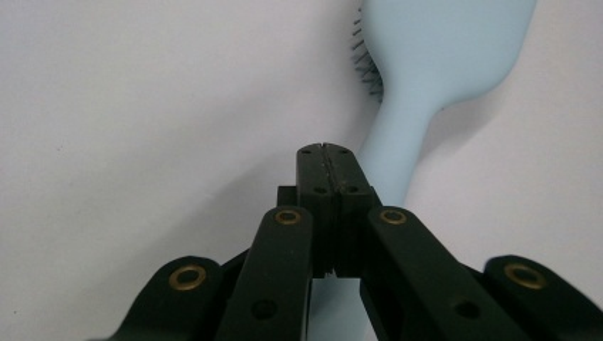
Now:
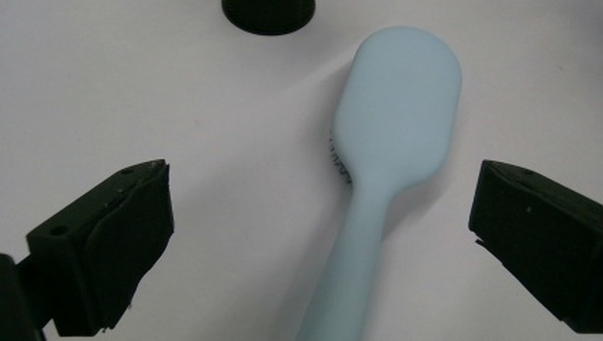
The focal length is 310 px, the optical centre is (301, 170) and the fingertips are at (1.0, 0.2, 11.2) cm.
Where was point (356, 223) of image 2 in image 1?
[387, 137]
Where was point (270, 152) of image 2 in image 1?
[272, 45]
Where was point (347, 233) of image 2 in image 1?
[373, 151]
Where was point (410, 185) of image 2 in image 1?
[461, 98]
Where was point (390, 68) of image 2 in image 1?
out of view
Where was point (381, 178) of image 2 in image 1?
[425, 87]
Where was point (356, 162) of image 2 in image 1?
[394, 66]
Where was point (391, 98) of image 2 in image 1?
out of view
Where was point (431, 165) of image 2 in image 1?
[490, 78]
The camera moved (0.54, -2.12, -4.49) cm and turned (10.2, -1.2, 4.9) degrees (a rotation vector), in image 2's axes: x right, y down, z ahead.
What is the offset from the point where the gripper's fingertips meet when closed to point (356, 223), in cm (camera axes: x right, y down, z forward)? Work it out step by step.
Match in image 1: (387, 137)
Lens distortion: small
Corrected for the turn = (387, 137) rotated by (-10.2, 1.2, -4.9) degrees = (393, 185)
Disparity in y = 185 - 223 = -38 px
Pixels from centre = 185 - 170 = 15 px
Depth = (focal length · move down - pixels from centre · move ahead) / disparity = (310 · (-2.12) - 15 · (-4.49)) / (-38) = (-657.2 - (-67.35)) / (-38) = -589.85 / (-38) = 15.5 cm
Right of the camera = (x - centre x) · depth / focal length = (356 - 301) · 15.5 / 310 = 2.8 cm
Down from the camera = (y - centre y) · depth / focal length = (223 - 170) · 15.5 / 310 = 2.6 cm
Offset = (right, down, depth) - fingertips = (2.8, 2.6, 15.5) - (1.0, 0.2, 11.2) = (1.8, 2.4, 4.3) cm
Would closing now pinch that exact spot? no
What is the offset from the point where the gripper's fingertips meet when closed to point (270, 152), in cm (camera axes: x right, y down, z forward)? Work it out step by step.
Match in image 1: (272, 45)
Lens distortion: small
Corrected for the turn = (272, 45) rotated by (-10.2, 1.2, -4.9) degrees = (272, 108)
Disparity in y = 108 - 152 = -44 px
Pixels from centre = 108 - 170 = -62 px
Depth = (focal length · move down - pixels from centre · move ahead) / disparity = (310 · (-2.12) - (-62) · (-4.49)) / (-44) = (-657.2 - 278.38) / (-44) = -935.58 / (-44) = 21.3 cm
Right of the camera = (x - centre x) · depth / focal length = (270 - 301) · 21.3 / 310 = -2.1 cm
Down from the camera = (y - centre y) · depth / focal length = (152 - 170) · 21.3 / 310 = -1.2 cm
Offset = (right, down, depth) - fingertips = (-2.1, -1.2, 21.3) - (1.0, 0.2, 11.2) = (-3.1, -1.4, 10.1) cm
Would closing now pinch that exact spot? no
